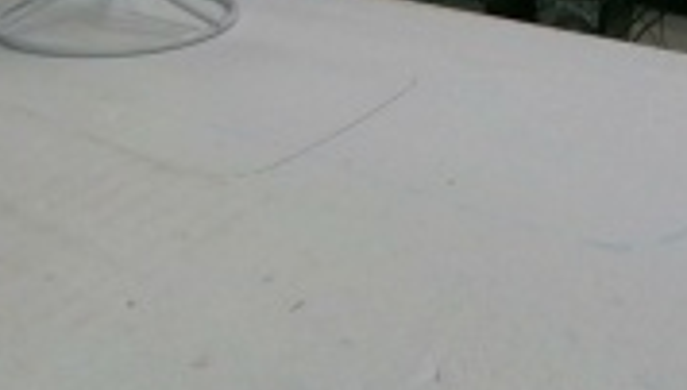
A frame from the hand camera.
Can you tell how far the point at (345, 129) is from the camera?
33.0 centimeters.
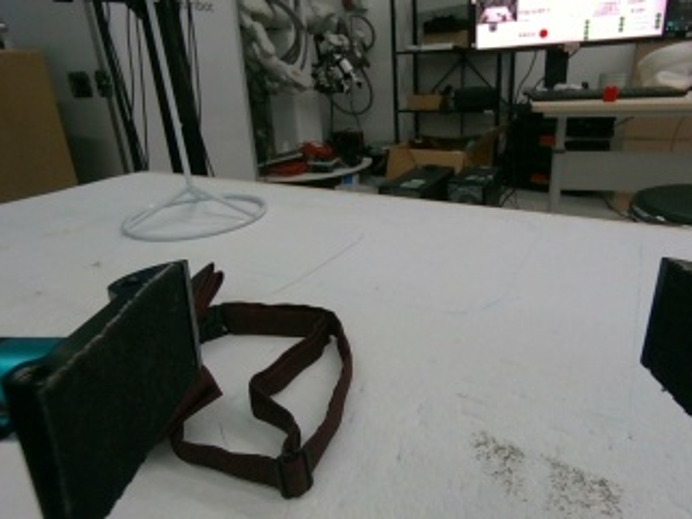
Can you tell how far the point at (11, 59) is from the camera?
158.5 centimeters.
